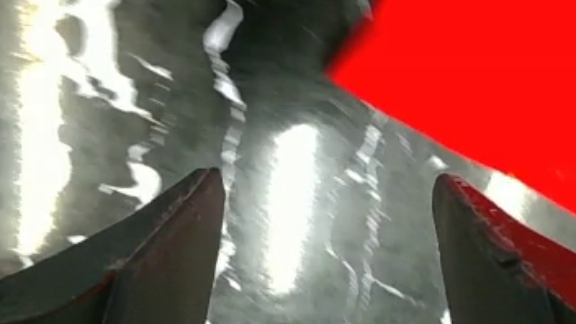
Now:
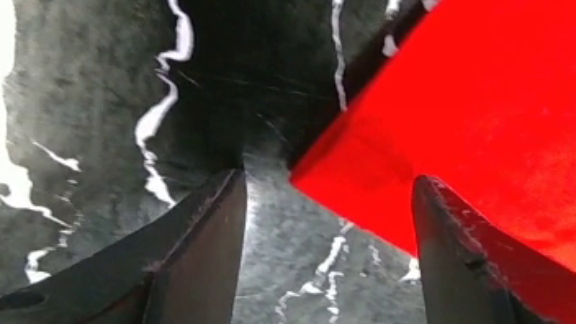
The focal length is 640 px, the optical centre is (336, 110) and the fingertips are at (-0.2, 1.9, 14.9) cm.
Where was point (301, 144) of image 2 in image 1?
[335, 46]
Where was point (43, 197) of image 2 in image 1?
[143, 101]
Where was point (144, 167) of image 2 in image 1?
[213, 72]
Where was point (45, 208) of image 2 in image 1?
[144, 110]
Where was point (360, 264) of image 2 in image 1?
[396, 154]
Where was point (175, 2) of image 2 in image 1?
out of view
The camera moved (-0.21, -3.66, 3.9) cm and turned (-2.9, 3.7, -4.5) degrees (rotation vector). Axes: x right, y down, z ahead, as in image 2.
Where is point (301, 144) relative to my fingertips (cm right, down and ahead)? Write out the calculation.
Same point in image 1: (335, 46)
Lens distortion: small
Without the rotation = (335, 46) rotated by (2.9, -3.7, 4.5) degrees = (300, 11)
Parallax in y = 11 − 144 = -133 px
Pixels from centre = 11 − 110 = -99 px
Depth = (focal length × move down − pixels from centre × move ahead) / parallax = (640 × (-3.66) − (-99) × 3.9) / (-133) = (-2342.4 − (-386.1)) / (-133) = -1956.3 / (-133) = 14.7 cm
Right of the camera = (x − centre x) × depth / focal length = (301 − 336) × 14.7 / 640 = -0.8 cm
Down from the camera = (y − centre y) × depth / focal length = (144 − 110) × 14.7 / 640 = 0.8 cm
From the fingertips = (right, down, depth) − fingertips = (-0.8, 0.8, 14.7) − (-0.2, 1.9, 14.9) = (-0.6, -1.1, -0.2) cm
Between the fingers? maybe
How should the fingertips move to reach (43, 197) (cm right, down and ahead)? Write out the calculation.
Same point in image 1: (143, 101)
Lens distortion: small
Without the rotation = (143, 101) rotated by (2.9, -3.7, 4.5) degrees = (99, 51)
Parallax in y = 51 − 197 = -146 px
Pixels from centre = 51 − 110 = -59 px
Depth = (focal length × move down − pixels from centre × move ahead) / parallax = (640 × (-3.66) − (-59) × 3.9) / (-146) = (-2342.4 − (-230.1)) / (-146) = -2112.3 / (-146) = 14.5 cm
Right of the camera = (x − centre x) × depth / focal length = (43 − 336) × 14.5 / 640 = -6.6 cm
Down from the camera = (y − centre y) × depth / focal length = (197 − 110) × 14.5 / 640 = 2.0 cm
From the fingertips = (right, down, depth) − fingertips = (-6.6, 2.0, 14.5) − (-0.2, 1.9, 14.9) = (-6.4, 0.1, -0.4) cm
Between the fingers? no
